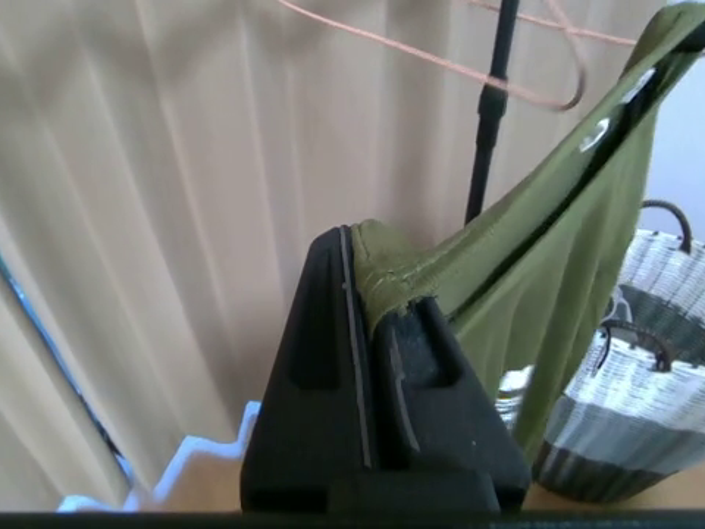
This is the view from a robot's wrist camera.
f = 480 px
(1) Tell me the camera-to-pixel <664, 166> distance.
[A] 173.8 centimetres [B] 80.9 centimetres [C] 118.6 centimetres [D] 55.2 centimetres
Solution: [C] 118.6 centimetres
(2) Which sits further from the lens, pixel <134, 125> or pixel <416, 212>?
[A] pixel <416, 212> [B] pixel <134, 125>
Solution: [A] pixel <416, 212>
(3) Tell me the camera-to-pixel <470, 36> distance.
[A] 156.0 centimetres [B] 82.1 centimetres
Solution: [B] 82.1 centimetres
